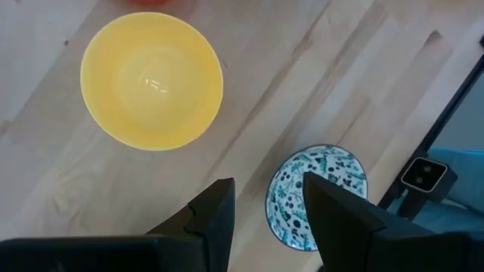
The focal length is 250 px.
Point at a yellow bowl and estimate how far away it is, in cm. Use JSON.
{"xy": [151, 79], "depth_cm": 24.9}
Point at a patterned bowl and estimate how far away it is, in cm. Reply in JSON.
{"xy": [290, 199], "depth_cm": 30.0}
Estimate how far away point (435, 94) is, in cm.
33.7
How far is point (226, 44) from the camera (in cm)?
26.4
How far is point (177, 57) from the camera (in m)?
0.250
